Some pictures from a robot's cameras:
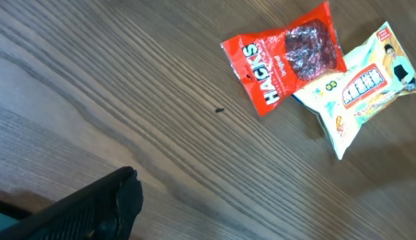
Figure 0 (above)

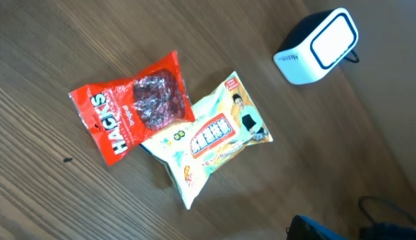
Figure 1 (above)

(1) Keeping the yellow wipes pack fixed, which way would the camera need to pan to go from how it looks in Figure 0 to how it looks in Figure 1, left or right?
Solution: right
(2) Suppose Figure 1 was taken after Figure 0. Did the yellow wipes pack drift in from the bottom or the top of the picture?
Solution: the top
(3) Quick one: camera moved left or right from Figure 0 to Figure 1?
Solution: right
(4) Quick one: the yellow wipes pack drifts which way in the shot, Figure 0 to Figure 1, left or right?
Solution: left
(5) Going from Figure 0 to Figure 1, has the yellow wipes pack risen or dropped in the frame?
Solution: dropped
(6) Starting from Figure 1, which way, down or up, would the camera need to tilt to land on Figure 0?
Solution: down
